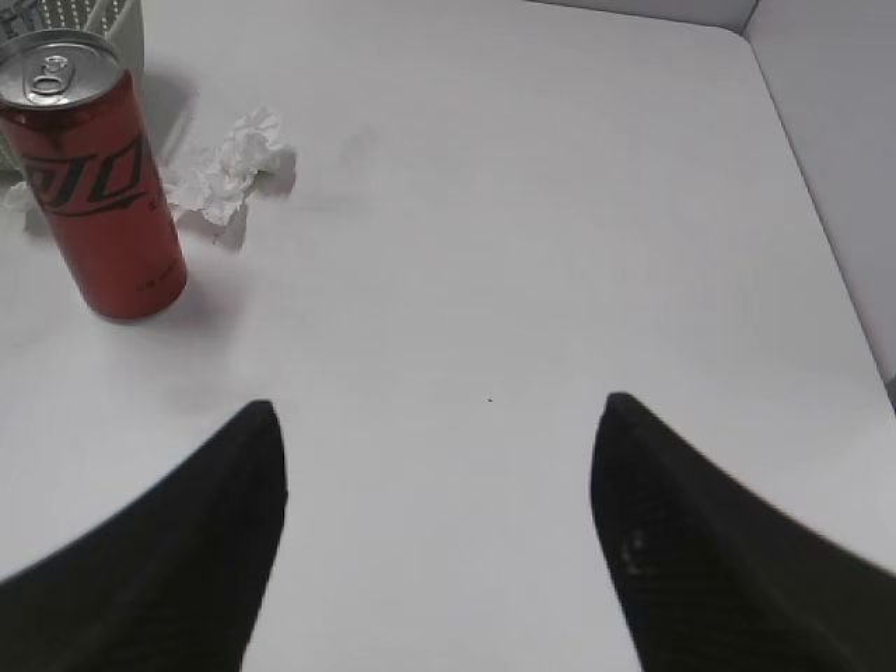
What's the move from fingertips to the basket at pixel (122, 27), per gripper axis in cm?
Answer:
Left: 18.7 centimeters, up: 5.6 centimeters and forward: 35.7 centimeters
